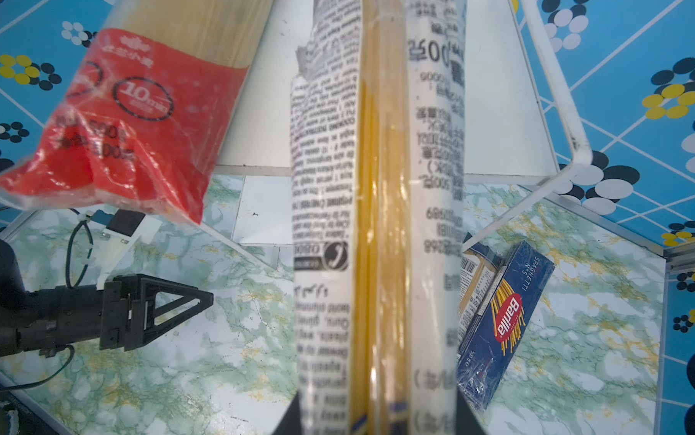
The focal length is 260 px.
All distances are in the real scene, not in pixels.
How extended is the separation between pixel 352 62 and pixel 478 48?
18.0 cm

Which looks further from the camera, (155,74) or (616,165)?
(616,165)

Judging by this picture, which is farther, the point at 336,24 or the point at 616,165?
the point at 616,165

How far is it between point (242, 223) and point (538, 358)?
0.506m

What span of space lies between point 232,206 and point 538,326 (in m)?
0.600

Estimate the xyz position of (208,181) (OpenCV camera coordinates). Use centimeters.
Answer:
(-7.5, -1.9, 15.0)

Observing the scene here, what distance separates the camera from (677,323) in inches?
17.06

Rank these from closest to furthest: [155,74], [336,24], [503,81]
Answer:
1. [336,24]
2. [155,74]
3. [503,81]

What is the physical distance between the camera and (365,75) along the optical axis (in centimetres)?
7.5

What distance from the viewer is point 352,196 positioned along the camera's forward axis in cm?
6.9

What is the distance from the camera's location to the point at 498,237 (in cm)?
48.3

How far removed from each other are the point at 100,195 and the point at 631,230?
2.659 feet

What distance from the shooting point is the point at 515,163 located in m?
0.160

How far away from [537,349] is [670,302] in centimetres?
32.6

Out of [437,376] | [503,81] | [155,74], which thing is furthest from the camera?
[503,81]

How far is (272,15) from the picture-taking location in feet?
0.692

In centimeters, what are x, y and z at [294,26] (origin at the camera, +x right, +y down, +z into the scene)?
(-4.1, -14.3, 20.7)

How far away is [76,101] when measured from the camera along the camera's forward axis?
0.115 meters

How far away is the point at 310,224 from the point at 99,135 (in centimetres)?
10.8

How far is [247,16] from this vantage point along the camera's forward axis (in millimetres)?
182

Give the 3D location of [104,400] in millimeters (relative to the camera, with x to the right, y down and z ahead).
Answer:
(-357, 253, 430)

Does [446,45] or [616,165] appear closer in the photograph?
[446,45]

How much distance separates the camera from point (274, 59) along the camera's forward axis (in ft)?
0.640
